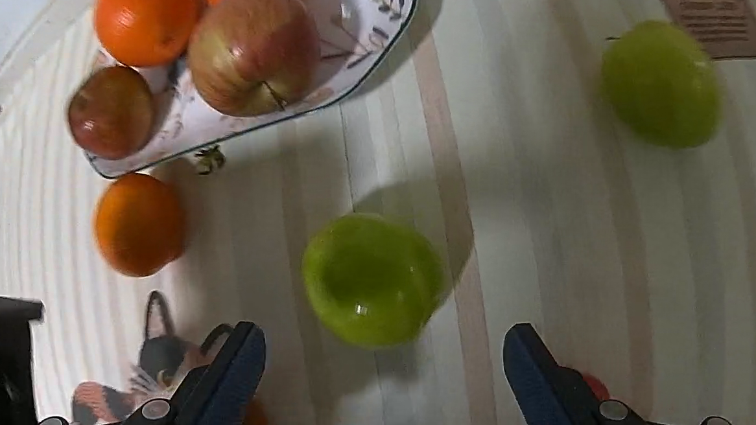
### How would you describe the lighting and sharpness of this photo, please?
Rather dim and slightly soft

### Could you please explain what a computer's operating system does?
It manages the computer's hardware and lets other programs run on it.

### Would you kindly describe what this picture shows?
Several pieces of fruit are seen from above, some on a decorated dish and others on the surface around it, with the dark tips of a gripper at the bottom edge.

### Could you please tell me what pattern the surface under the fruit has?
It has long stripes in muted, pale tones.

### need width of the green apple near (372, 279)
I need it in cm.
5.7

